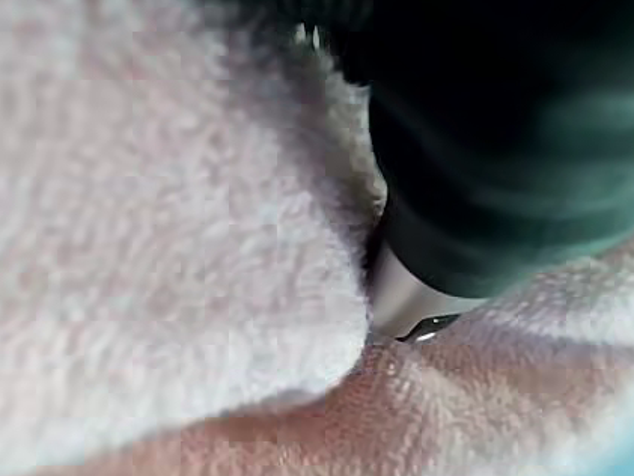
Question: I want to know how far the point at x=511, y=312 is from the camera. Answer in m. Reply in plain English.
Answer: The range from the camera to the point at x=511, y=312 is 0.095 m.

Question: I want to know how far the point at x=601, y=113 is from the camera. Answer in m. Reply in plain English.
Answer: The range from the camera to the point at x=601, y=113 is 0.051 m.

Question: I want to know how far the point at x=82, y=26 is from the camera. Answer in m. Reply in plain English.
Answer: The range from the camera to the point at x=82, y=26 is 0.083 m.

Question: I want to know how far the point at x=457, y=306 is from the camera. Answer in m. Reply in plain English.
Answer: The range from the camera to the point at x=457, y=306 is 0.078 m.

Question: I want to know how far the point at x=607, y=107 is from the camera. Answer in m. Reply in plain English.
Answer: The range from the camera to the point at x=607, y=107 is 0.051 m.

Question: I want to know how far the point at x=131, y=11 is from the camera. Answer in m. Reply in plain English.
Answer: The range from the camera to the point at x=131, y=11 is 0.083 m.

